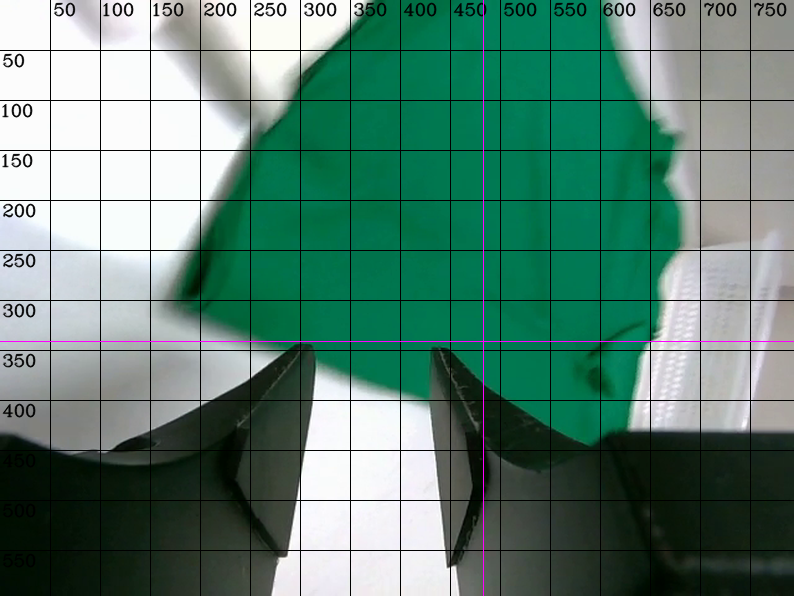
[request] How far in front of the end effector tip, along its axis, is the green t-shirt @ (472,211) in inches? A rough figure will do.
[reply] 6 inches
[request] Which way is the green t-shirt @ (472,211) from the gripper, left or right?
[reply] right
